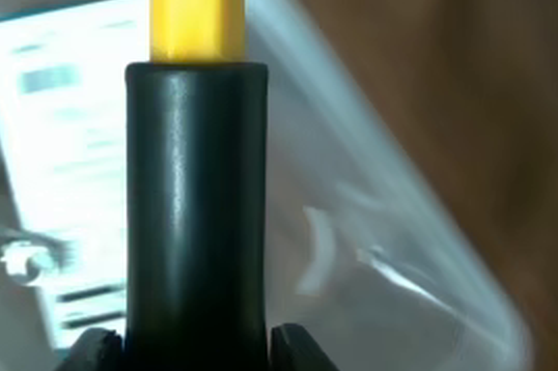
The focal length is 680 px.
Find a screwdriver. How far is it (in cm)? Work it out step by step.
Position in the image: (198, 355)
Opposite edges: (127, 132), (264, 132)
Span in pixels = 264 - 127 = 137 px
Real span ~ 1.8 cm
Distance = focal length * real span / span in pixels = 680 * 1.8 / 137 = 8.9 cm
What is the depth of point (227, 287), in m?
0.083
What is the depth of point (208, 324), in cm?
8.3
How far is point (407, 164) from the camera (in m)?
0.297
